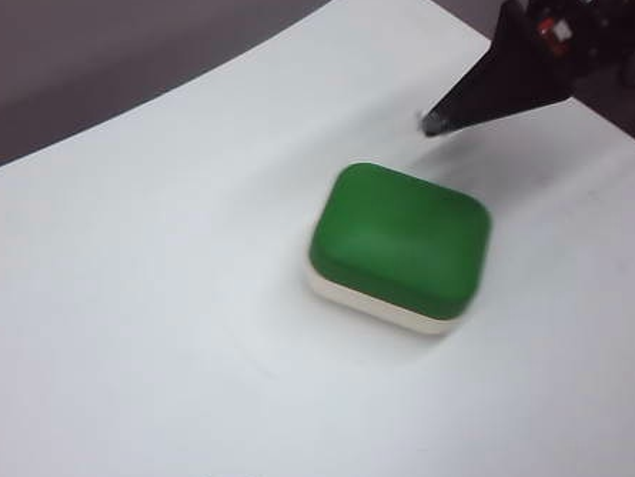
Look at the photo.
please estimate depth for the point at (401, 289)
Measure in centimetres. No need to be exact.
About 36 cm
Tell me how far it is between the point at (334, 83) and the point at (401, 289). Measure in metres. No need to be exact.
About 0.23 m
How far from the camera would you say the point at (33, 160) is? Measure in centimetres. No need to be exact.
About 44 cm
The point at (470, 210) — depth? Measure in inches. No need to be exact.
About 15 in
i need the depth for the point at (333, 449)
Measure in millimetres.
About 348 mm
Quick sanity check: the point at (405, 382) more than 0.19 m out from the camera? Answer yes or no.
Yes
